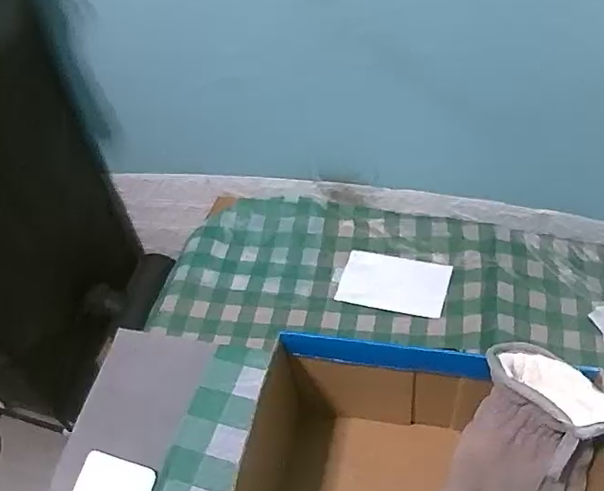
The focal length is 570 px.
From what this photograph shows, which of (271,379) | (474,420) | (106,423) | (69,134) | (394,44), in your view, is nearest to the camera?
(474,420)

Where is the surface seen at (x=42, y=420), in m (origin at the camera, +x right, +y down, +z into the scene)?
(-0.670, 0.401, 1.280)

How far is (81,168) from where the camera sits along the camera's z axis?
1138 millimetres

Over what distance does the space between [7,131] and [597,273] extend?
1093mm

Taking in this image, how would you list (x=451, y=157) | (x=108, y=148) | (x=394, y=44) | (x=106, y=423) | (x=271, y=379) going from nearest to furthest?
(x=271, y=379) → (x=106, y=423) → (x=394, y=44) → (x=451, y=157) → (x=108, y=148)

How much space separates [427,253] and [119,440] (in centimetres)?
69.4

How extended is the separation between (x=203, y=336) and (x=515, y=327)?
52.9cm

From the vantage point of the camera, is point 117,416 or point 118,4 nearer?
point 117,416

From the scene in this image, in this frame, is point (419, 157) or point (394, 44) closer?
point (394, 44)

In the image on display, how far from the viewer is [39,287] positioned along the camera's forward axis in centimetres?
105.6

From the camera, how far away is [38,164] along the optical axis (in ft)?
3.306

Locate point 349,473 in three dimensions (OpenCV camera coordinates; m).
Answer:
(0.036, 0.178, 0.417)

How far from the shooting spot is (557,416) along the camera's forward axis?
0.268m

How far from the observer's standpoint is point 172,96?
1052 mm

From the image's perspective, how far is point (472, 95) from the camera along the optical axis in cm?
88.0

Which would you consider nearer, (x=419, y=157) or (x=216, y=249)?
(x=419, y=157)

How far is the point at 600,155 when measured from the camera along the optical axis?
87.0cm

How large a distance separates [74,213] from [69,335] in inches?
10.52

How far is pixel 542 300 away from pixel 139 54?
853 millimetres

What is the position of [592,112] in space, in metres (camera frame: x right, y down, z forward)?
(0.456, -0.240, 0.821)

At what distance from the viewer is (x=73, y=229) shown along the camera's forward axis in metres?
1.143

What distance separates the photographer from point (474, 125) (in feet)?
3.025

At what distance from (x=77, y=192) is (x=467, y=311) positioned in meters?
0.819
